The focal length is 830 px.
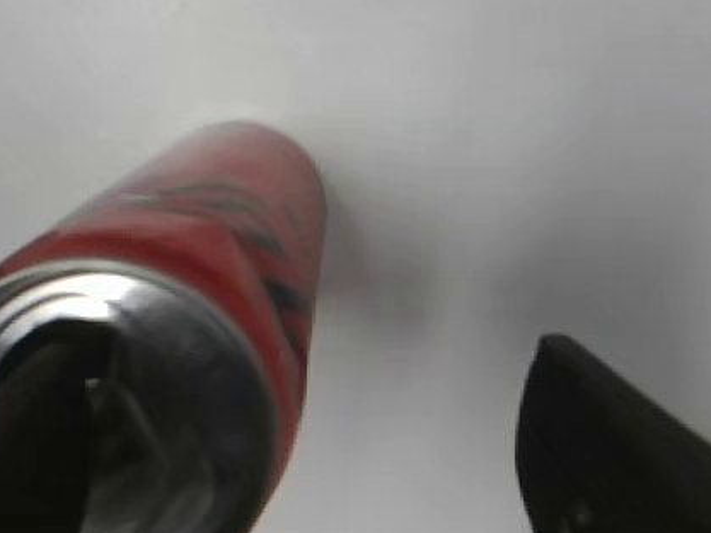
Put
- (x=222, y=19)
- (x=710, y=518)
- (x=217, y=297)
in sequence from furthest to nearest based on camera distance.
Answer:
(x=222, y=19)
(x=217, y=297)
(x=710, y=518)

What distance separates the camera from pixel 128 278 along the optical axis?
0.112 meters

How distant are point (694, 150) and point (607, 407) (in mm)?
166

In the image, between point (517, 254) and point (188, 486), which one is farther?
point (517, 254)

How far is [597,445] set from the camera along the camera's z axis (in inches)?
3.84

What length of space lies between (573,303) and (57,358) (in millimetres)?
181

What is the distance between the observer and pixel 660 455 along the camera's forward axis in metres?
0.091

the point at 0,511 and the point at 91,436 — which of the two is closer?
the point at 0,511

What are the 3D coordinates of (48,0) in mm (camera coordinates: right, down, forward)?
(-89, -77, 237)

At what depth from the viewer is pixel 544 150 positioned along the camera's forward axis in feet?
0.802

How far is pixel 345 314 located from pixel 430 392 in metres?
0.037

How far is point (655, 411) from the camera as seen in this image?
10.2 cm

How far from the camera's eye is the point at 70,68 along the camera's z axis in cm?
24.2

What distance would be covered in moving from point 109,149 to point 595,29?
0.144m

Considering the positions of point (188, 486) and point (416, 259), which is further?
point (416, 259)

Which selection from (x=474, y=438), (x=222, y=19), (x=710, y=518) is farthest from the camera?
(x=474, y=438)

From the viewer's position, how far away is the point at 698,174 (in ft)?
0.804

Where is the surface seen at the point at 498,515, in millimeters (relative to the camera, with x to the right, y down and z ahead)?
(46, 81, 278)

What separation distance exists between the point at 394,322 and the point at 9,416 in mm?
175

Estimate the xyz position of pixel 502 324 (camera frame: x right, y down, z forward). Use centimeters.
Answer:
(4.5, 1.8, 26.0)

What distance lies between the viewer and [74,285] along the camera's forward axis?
11.2cm

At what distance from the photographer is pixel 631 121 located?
0.241m

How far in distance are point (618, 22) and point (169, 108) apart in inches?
5.09
